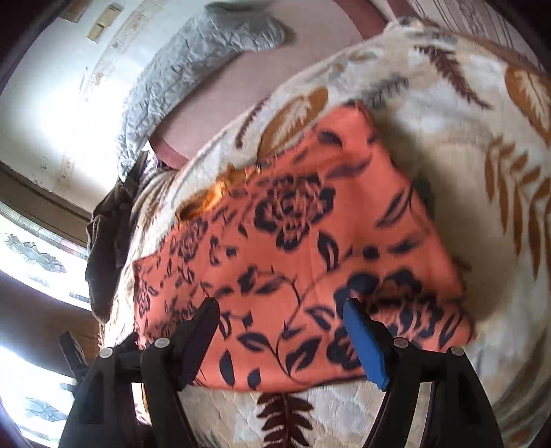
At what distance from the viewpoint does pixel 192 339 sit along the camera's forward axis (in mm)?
80

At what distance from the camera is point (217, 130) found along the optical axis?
52.2cm

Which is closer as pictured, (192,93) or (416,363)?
(416,363)

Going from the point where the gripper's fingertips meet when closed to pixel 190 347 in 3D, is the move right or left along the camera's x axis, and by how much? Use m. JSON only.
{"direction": "left", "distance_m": 0.039}

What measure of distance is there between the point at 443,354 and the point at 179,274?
0.943ft

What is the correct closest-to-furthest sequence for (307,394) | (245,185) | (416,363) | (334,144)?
(416,363), (307,394), (334,144), (245,185)

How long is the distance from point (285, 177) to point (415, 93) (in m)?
0.20

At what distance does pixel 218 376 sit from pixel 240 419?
56 millimetres

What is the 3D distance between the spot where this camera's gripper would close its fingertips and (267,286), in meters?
0.04

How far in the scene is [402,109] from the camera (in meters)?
0.17

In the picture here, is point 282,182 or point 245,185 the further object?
point 245,185

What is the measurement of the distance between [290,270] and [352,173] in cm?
9.1

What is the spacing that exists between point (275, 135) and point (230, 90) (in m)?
0.28

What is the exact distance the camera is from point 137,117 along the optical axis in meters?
0.41

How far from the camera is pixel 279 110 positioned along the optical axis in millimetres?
336

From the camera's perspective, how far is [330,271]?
0.14m

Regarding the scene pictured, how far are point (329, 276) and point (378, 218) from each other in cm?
5.2

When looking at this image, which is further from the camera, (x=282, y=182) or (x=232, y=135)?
(x=232, y=135)

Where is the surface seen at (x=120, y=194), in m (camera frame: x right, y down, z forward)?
(-0.604, -0.184, 0.623)

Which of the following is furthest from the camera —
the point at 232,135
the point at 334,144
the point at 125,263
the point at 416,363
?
the point at 125,263

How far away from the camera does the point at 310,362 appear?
0.12 meters

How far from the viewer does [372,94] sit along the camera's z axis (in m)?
0.21

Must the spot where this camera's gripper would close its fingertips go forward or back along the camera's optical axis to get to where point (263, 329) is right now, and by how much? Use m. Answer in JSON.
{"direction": "forward", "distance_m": 0.023}

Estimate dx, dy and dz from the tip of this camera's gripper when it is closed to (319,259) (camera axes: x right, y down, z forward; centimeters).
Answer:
(2.8, -2.4, 2.1)

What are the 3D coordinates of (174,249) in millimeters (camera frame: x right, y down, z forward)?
(-164, 10, 304)

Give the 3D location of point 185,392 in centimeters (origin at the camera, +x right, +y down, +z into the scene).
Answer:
(-12.3, 19.5, 20.6)

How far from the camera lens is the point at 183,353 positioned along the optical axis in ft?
0.23
